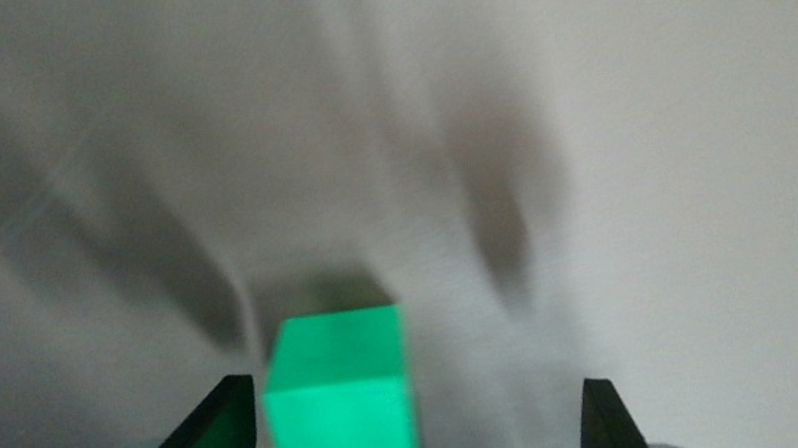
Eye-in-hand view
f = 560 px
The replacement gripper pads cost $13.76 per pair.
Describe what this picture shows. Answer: A green block sits on a pale grey surface with blurry shadows across it, and the dark tips of a gripper show at the bottom edge.
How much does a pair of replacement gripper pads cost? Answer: A pair of replacement gripper pads costs $13.76.
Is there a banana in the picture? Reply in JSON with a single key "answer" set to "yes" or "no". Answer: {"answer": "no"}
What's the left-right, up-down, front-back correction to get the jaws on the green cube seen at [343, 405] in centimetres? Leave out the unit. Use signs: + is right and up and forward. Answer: -1.6, 1.7, -3.2
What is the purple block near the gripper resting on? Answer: The block is green, on a pale surface.
